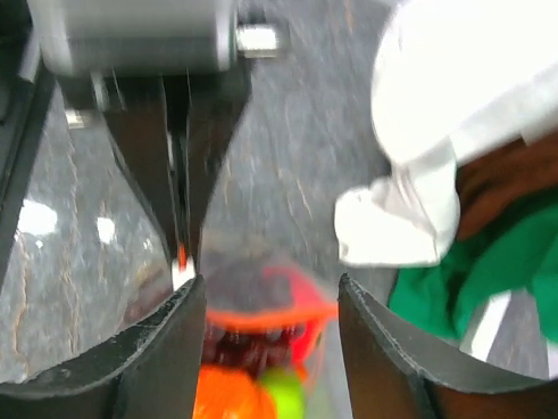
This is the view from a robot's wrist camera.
<question>What's the depth to pixel (192,17) in cm? Answer in a sentence.</question>
<answer>The camera is 10.2 cm from pixel (192,17).</answer>
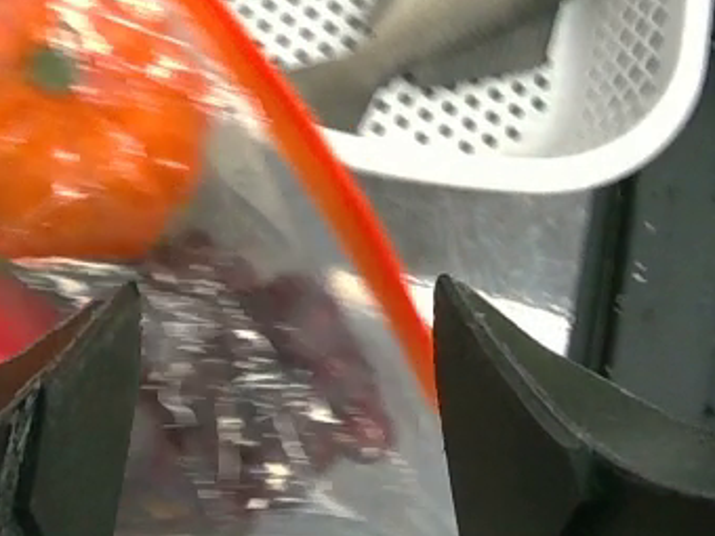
<question>What's the depth to pixel (51,398) in cm? Answer in a sentence.</question>
<answer>The camera is 9.4 cm from pixel (51,398).</answer>
